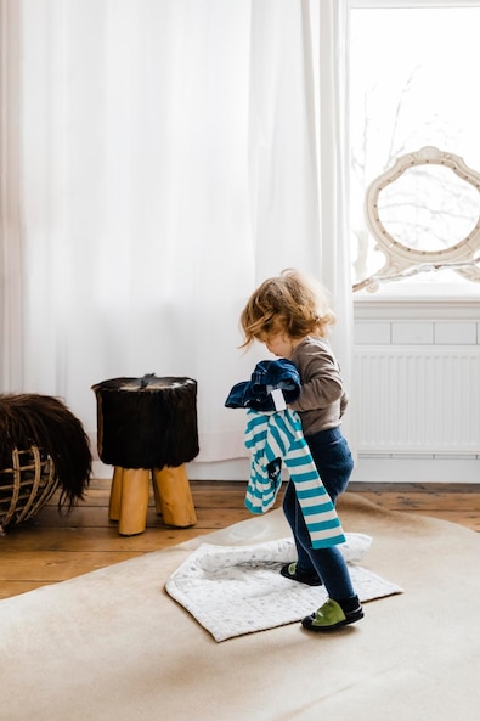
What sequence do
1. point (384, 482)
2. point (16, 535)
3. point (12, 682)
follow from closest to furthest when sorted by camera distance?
point (12, 682), point (16, 535), point (384, 482)

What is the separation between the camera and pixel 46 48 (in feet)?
9.76

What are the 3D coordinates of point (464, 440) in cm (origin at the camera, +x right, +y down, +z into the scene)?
(82, 29, 310)

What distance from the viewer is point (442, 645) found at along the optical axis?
1.82 meters

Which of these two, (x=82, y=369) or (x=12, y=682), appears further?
(x=82, y=369)

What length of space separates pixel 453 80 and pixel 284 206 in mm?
950

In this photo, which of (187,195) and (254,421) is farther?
(187,195)

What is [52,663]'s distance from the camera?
1.74 metres

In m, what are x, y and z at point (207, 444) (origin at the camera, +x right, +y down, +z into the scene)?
(-0.12, 0.31, 3.09)

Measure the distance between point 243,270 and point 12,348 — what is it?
0.87 meters

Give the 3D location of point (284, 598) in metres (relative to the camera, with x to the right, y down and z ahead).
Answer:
(0.11, 0.58, 2.07)

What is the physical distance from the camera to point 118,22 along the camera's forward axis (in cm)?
297

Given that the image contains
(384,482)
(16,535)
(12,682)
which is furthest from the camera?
(384,482)

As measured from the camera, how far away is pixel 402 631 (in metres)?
1.89

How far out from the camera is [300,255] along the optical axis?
9.80 ft

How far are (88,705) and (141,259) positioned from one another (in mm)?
1762

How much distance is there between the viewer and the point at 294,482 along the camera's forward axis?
186 cm

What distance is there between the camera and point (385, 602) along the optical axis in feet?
6.75

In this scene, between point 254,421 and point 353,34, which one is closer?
point 254,421

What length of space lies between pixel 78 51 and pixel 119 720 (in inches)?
90.2

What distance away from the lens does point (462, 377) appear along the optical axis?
10.1 ft

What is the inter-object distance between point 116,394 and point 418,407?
1154 mm

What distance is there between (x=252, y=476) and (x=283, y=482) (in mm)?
1279
